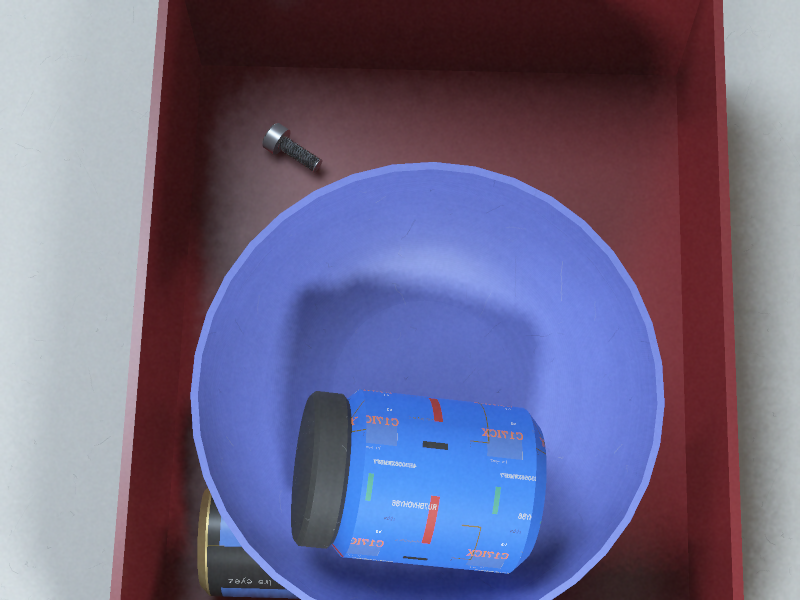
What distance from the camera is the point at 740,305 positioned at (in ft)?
2.887

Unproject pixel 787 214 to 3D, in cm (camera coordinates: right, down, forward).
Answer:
(19.9, -4.4, 89.6)

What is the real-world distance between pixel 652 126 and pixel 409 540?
0.311 meters

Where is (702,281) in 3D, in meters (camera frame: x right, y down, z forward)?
(0.141, -0.009, 0.813)

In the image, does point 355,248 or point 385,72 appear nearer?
point 355,248

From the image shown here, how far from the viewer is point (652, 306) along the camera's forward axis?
87.7 cm

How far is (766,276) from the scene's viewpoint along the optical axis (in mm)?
885

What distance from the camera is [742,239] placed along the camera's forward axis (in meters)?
0.892

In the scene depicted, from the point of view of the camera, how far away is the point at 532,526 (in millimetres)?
700

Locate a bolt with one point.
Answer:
[286, 145]

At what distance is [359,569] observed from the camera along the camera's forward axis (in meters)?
0.745

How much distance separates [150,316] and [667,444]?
263 millimetres

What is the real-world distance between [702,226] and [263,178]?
0.231 metres

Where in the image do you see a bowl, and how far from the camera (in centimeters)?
(435,326), 76.5 centimeters

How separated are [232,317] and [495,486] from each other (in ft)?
0.435

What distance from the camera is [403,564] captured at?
2.465 ft

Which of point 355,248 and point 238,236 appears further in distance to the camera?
point 238,236

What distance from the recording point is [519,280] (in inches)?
29.86
